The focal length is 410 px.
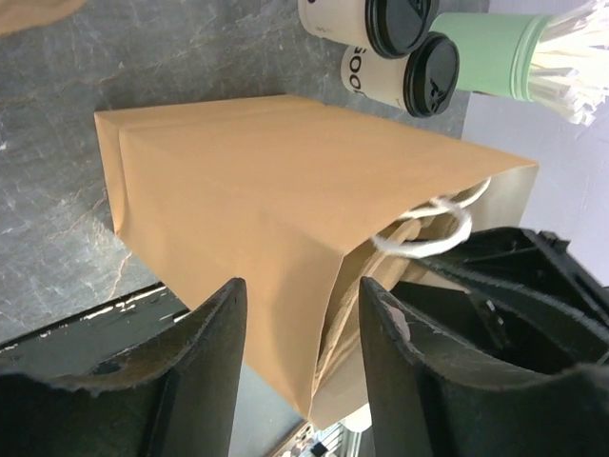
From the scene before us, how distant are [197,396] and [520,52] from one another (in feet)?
1.922

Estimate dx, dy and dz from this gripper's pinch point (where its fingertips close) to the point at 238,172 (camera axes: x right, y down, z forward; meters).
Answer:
(-0.036, -0.050, 0.081)

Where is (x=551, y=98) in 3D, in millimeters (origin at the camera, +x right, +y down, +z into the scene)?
(310, -163, 511)

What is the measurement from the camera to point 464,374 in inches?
2.50

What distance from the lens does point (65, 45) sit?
0.298m

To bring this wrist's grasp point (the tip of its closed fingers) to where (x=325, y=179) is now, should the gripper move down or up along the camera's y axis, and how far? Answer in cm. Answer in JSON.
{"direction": "up", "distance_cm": 4.6}

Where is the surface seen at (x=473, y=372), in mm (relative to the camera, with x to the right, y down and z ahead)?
(27, 23, 65)

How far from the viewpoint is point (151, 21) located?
0.334 m

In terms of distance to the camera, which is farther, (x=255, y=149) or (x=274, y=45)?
(x=274, y=45)

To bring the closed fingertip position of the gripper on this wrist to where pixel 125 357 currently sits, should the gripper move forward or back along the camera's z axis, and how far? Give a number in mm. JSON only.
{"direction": "back", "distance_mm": 70}

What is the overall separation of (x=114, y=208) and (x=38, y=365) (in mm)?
161

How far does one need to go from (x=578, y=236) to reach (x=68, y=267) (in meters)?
0.802

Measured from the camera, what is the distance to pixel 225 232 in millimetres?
225

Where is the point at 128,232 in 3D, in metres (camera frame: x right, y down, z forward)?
(-0.149, 0.004, 0.348)

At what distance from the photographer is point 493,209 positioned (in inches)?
12.47

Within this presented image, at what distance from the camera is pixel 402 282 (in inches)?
11.00

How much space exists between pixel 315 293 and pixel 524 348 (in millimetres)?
153

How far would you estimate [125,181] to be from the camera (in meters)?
0.318

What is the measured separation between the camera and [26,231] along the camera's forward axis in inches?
12.81

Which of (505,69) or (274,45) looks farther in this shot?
(505,69)

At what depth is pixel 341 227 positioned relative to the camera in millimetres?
179

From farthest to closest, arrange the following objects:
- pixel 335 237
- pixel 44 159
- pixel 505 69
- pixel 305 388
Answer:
pixel 505 69 → pixel 44 159 → pixel 305 388 → pixel 335 237

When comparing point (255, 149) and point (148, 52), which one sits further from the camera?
point (148, 52)

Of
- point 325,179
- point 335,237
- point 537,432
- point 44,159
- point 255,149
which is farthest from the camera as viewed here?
point 44,159

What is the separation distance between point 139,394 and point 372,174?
200mm

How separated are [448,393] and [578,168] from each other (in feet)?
2.652

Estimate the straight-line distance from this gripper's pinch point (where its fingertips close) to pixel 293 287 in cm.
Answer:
4.0
